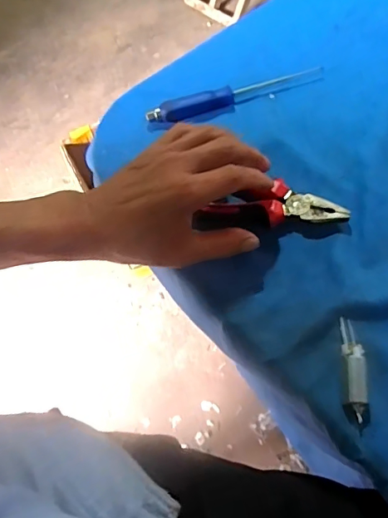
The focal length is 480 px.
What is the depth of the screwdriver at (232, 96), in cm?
50.4
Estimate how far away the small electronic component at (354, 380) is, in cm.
36.1
